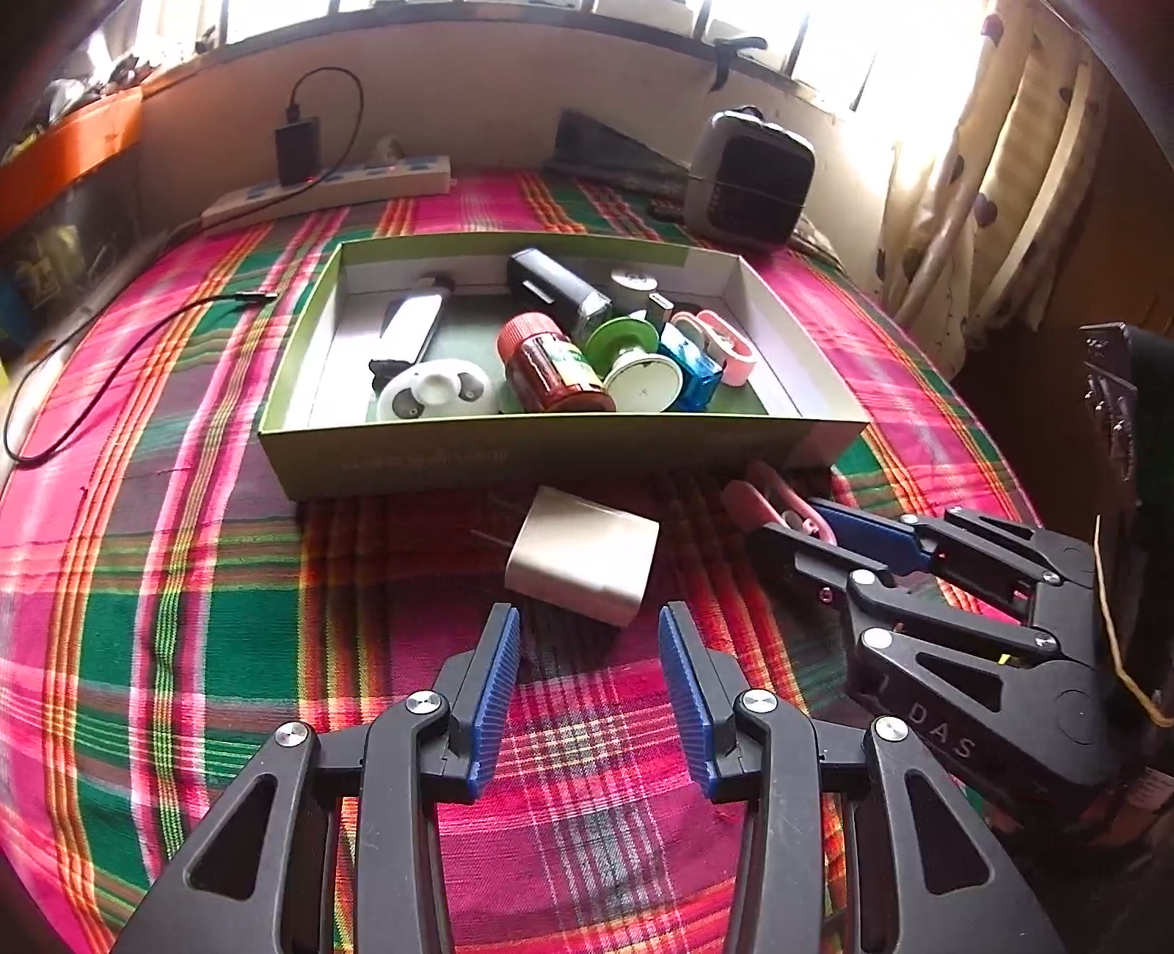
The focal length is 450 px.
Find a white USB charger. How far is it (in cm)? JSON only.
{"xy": [582, 565], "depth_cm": 12.7}
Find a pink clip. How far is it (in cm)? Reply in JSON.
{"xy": [763, 500], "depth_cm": 15.6}
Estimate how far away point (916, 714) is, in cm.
7.3
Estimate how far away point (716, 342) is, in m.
0.211
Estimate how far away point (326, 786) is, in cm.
6.0
